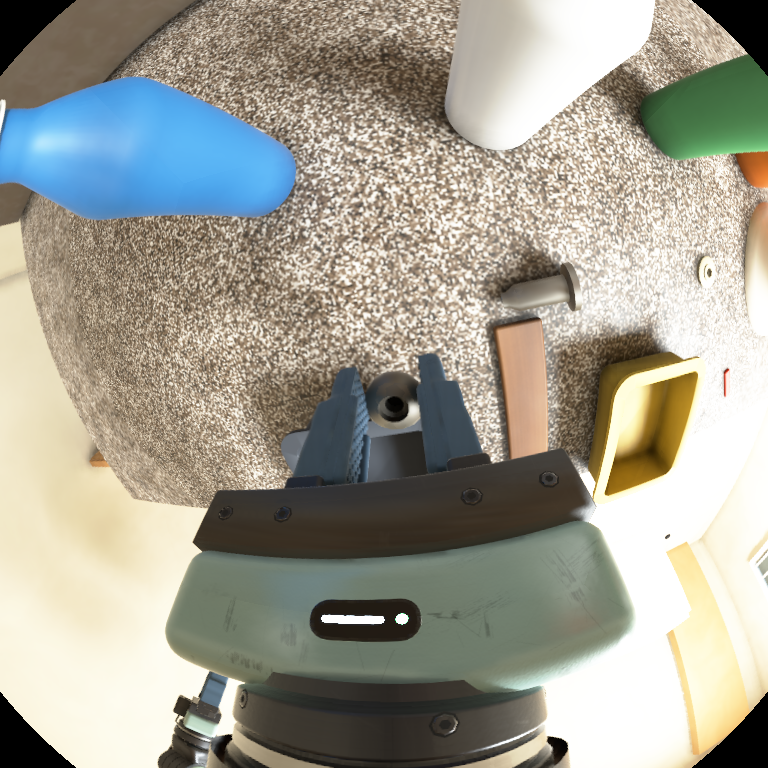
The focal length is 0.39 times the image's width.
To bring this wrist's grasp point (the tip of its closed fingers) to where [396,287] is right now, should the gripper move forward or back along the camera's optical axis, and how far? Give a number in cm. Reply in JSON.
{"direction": "forward", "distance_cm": 5.7}

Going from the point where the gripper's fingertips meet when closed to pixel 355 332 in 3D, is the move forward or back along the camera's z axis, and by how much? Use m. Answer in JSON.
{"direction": "forward", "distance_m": 0.077}

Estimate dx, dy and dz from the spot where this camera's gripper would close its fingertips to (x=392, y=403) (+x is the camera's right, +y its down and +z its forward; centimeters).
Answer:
(0.1, 1.1, 1.2)

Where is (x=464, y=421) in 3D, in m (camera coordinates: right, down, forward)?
(0.026, 0.012, 0.094)

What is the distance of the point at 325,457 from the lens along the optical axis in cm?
9.2

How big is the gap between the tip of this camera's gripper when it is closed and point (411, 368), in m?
0.09

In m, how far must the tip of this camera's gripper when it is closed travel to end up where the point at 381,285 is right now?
0.09

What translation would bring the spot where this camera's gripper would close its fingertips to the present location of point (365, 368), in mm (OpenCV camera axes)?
(-19, -13, 90)

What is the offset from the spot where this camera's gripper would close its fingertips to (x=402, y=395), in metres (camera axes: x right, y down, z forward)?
(0.005, 0.006, -0.008)

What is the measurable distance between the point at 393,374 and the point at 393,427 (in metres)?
0.03

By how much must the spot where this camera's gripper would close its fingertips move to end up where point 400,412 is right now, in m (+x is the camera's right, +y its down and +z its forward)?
(0.005, 0.015, 0.002)

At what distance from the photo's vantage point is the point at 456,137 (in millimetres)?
154

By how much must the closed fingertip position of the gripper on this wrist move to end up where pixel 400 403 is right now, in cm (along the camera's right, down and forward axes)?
(0.5, 1.1, 1.1)

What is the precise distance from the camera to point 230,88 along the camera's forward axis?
13.7 cm

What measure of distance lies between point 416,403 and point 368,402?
0.080 feet

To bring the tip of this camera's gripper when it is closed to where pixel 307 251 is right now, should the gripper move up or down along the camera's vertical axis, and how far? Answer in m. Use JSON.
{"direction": "up", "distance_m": 0.101}

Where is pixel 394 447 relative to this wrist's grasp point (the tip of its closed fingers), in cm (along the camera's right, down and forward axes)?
(0.6, 5.9, 12.0)

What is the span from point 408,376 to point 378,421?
0.03 metres

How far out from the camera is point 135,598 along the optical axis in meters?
0.53

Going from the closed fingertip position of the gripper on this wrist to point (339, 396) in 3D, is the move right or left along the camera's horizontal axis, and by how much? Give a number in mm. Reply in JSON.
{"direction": "left", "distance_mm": 23}
